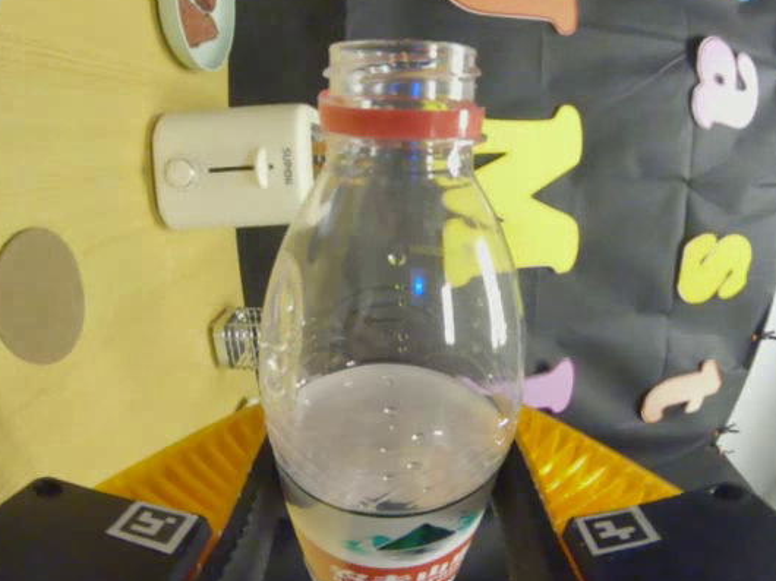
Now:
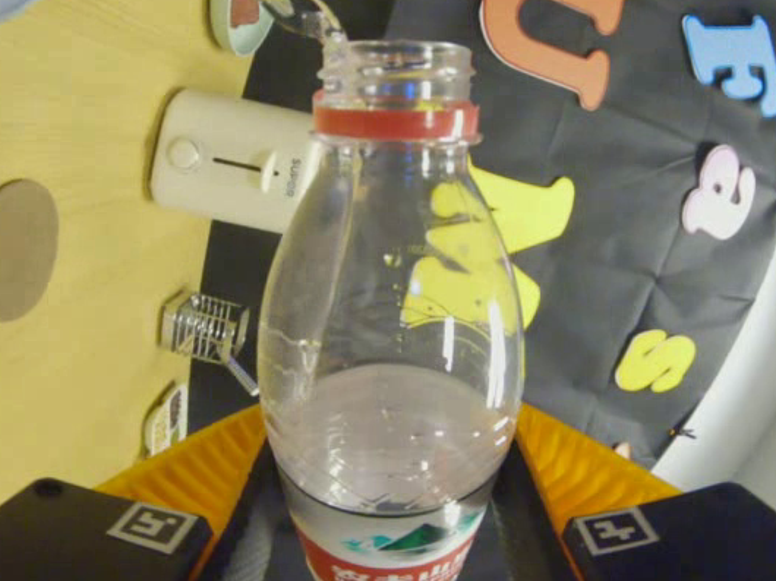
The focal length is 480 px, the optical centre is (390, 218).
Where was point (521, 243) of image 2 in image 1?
[541, 180]
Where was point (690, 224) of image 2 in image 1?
[704, 120]
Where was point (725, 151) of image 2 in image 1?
[714, 42]
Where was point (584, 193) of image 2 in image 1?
[590, 116]
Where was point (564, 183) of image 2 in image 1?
[566, 111]
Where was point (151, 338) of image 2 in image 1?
[206, 359]
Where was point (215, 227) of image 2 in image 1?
[240, 236]
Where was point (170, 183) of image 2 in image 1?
[176, 203]
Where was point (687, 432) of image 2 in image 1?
[769, 334]
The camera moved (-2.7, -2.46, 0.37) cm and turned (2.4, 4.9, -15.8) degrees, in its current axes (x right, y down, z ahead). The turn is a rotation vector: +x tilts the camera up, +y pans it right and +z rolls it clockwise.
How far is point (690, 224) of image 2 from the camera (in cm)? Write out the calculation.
In image 1: (704, 120)
Lens distortion: too large to triangulate
Depth ≈ 98.7 cm
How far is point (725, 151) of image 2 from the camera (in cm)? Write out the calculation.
In image 1: (714, 42)
Lens distortion: too large to triangulate
Depth ≈ 96.0 cm
